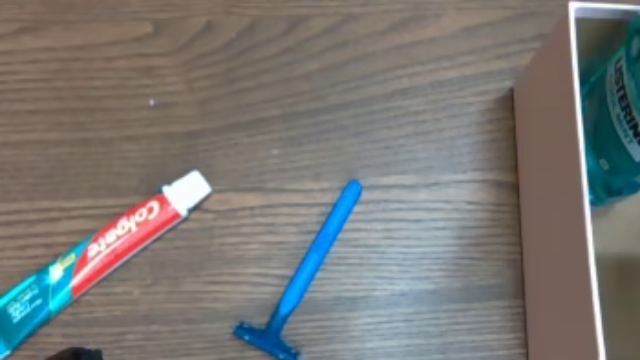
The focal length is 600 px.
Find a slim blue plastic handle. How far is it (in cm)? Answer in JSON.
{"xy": [341, 211], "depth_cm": 36.1}
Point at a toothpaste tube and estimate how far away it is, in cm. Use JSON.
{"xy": [15, 311], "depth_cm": 33.2}
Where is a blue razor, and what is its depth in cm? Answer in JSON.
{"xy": [264, 337], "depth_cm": 33.9}
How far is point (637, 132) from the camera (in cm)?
29.6
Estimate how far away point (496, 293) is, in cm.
36.5
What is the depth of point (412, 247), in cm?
37.0
